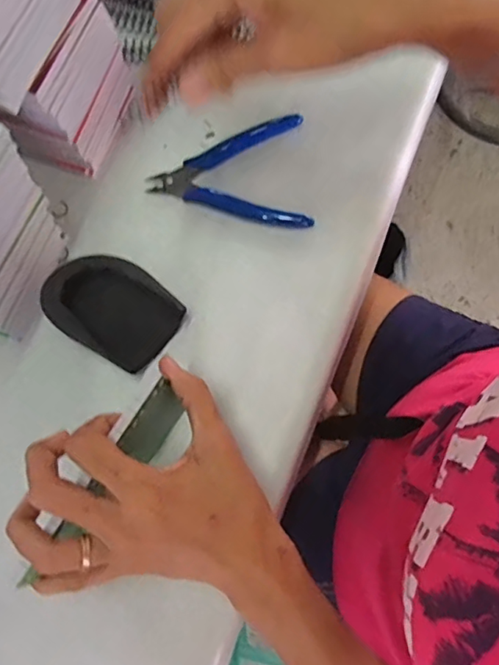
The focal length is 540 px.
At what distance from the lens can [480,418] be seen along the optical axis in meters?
0.29

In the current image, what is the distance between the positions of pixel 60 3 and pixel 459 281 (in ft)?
3.41

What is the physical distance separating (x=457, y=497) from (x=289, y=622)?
0.390 feet

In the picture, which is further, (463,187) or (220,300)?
(463,187)

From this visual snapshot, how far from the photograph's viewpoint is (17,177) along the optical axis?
330 mm

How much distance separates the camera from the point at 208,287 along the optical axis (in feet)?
1.31

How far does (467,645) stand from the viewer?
8.81 inches

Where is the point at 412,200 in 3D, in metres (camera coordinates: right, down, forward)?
(0.373, -0.303, 1.214)

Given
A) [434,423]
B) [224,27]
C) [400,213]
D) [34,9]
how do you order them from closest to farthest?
[224,27] → [34,9] → [434,423] → [400,213]

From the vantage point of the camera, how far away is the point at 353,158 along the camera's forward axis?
0.39 meters

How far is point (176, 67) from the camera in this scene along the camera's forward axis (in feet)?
0.90

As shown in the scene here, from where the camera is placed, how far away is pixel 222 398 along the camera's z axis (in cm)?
38.1

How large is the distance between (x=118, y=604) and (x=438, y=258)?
1.02 meters

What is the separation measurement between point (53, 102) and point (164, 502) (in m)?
0.25

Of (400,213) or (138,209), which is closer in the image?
(138,209)

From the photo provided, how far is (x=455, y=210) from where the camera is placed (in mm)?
1221

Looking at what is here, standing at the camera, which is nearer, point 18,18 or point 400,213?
point 18,18

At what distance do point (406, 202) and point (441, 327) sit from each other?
718mm

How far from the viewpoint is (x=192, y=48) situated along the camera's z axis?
10.59 inches

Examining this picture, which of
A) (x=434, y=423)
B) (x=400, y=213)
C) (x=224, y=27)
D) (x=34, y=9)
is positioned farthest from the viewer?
(x=400, y=213)

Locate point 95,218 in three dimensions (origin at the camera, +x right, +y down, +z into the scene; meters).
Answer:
(-0.114, -0.085, 0.410)

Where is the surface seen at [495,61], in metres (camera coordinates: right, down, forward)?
(0.128, -0.141, 0.274)

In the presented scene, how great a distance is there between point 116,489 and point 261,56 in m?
0.23
